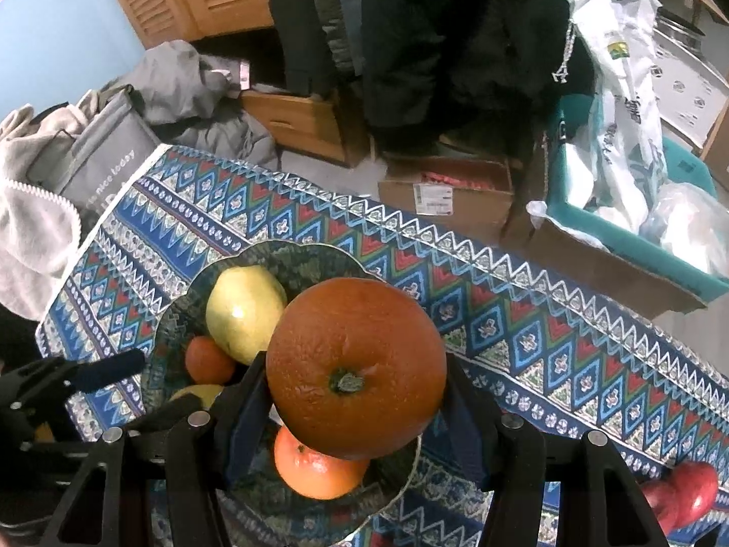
1. Which side edge, right or left, would the teal box seen at (617, 242) leave the frame through if it took the shortest horizontal path out?
Right.
2. To blur out the part of the teal box seen at (617, 242) for privacy, which half of the image can stay sharp, right or left?
Left.
